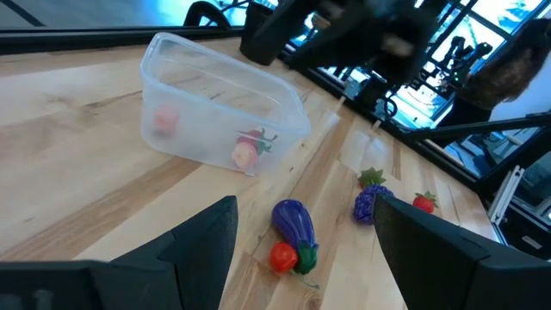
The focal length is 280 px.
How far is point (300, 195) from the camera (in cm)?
35.1
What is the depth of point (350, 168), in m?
0.474
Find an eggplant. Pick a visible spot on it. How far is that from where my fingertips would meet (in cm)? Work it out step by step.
Where the fingertips would meet: pixel (304, 206), depth ~ 11.0 cm
Eggplant: pixel (291, 220), depth ~ 27.5 cm
Ahead = object depth - fingertip depth = 27.5 - 11.0 = 16.5 cm
Right of the fingertips ~ 0.3 cm
Down from the fingertips ~ 4.3 cm
Distance = sqrt(ahead**2 + right**2 + down**2) = sqrt(16.5**2 + 0.3**2 + 4.3**2) = 17.1 cm
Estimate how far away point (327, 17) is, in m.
0.274
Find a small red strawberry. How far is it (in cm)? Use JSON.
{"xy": [425, 201], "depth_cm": 45.5}
